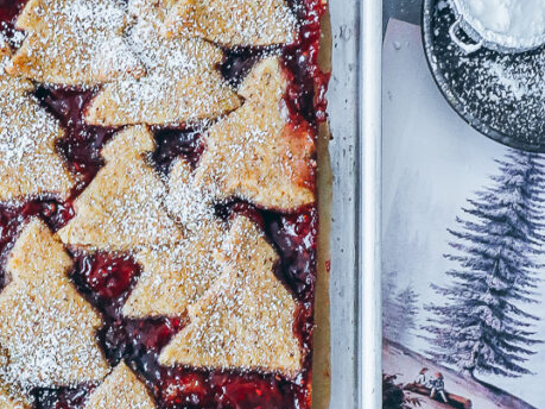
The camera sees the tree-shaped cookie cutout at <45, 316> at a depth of 0.505 m.
